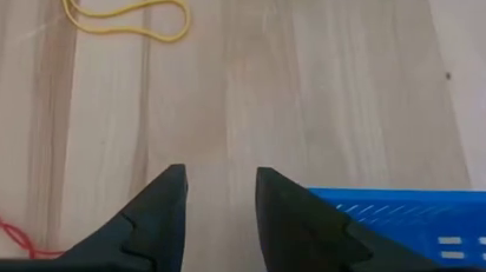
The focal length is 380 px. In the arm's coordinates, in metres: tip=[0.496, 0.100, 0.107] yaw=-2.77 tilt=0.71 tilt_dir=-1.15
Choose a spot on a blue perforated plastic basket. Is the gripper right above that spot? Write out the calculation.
Blue perforated plastic basket: pixel (411, 219)
Where the gripper would land: (215, 215)
Gap right in the picture ~ 0.097 m
Gap up in the picture ~ -0.004 m
Picture right, in the arm's axes = (cos(yaw), sin(yaw)) = (cos(-2.77), sin(-2.77)) = (-0.932, -0.363)
Picture up, in the arm's axes = (-sin(yaw), cos(yaw)) = (0.363, -0.932)
Move = gap right * picture right + gap up * picture up = 0.097 * (-0.932, -0.363) + (-0.004) * (0.363, -0.932) = (-0.092, -0.031) m
New position = tip + move = (0.496, 0.100) + (-0.092, -0.031) = (0.404, 0.069) m
Distance to move = sqrt((-0.092)**2 + (-0.031)**2) = 0.097 m
Lined up (within 0.02 m)? 0.097 >= 0.02, so no
